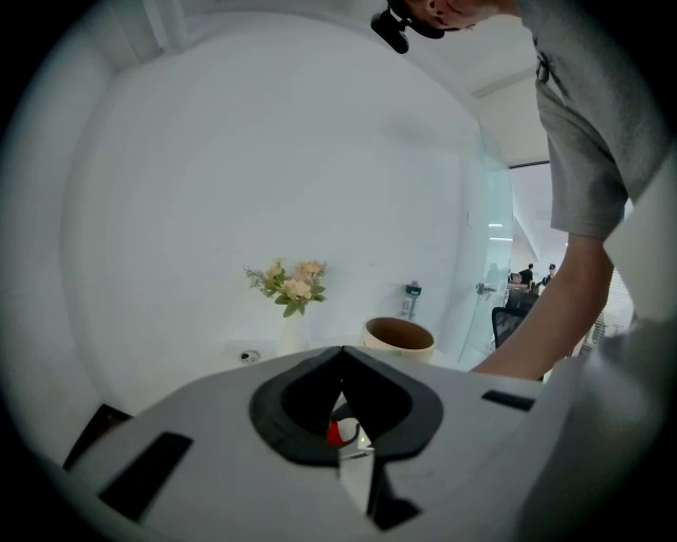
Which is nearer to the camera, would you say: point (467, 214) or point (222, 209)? point (222, 209)
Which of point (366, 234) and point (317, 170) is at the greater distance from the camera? point (366, 234)
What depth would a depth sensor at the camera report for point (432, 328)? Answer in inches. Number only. 33.5
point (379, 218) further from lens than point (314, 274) yes
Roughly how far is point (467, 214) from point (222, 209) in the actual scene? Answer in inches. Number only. 50.0
